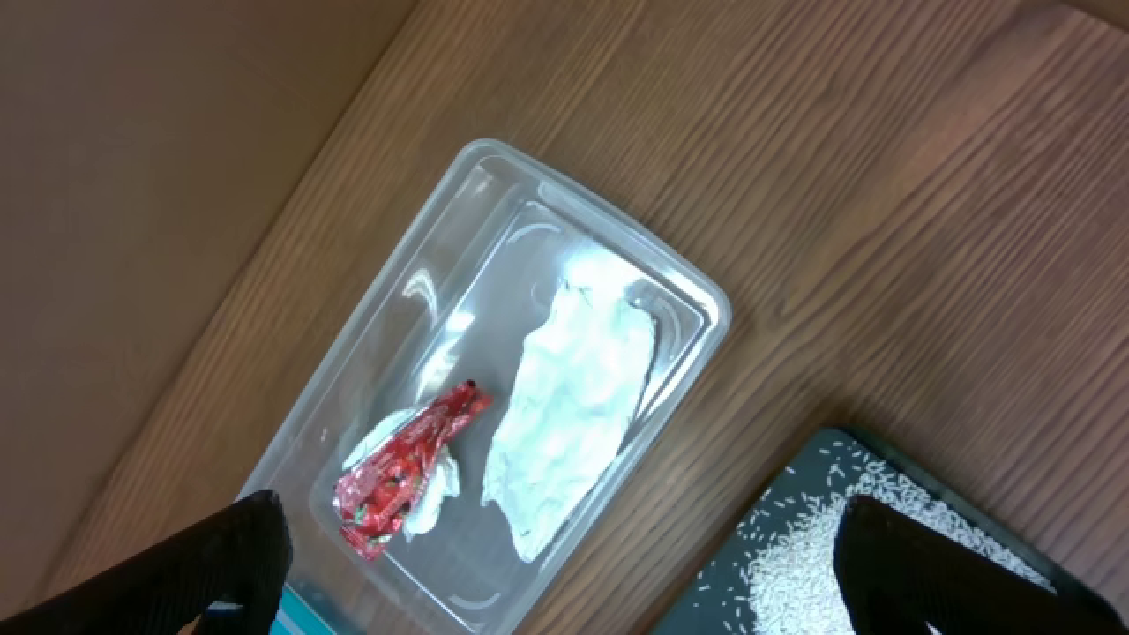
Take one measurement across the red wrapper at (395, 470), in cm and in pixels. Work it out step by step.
True size ≈ 13.3 cm
Edge pixels: (345, 536), (464, 381)
Size in the image = √((464 - 345)² + (536 - 381)²) = 195 px
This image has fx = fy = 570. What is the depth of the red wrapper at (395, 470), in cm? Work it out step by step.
Depth = focal length × true size / size in the image = 570 × 13.3 / 195 = 38.9 cm
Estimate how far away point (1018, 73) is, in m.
0.353
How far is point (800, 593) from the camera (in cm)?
36.8
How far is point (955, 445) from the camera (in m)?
0.352
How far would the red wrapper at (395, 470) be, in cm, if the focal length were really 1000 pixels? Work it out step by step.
Depth = focal length × true size / size in the image = 1000 × 13.3 / 195 = 68.2 cm
